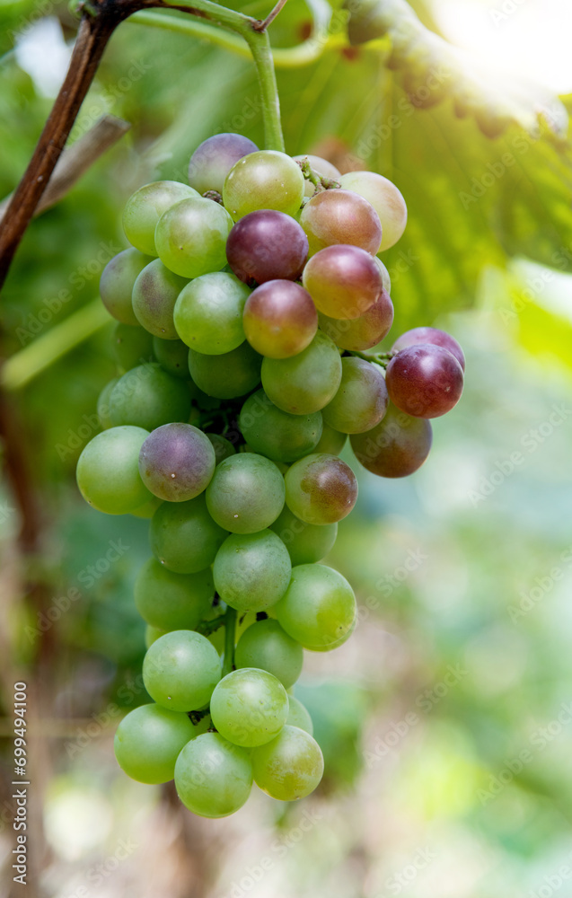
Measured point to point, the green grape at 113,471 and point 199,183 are 74 millimetres apart.
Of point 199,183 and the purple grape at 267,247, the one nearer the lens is the purple grape at 267,247.
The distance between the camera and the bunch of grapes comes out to 216 millimetres.
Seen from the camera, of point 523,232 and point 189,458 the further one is point 523,232.
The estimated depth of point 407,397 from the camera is 208 millimetres.
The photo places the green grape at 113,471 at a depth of 209 millimetres.
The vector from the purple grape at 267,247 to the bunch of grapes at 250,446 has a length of 50 millimetres.
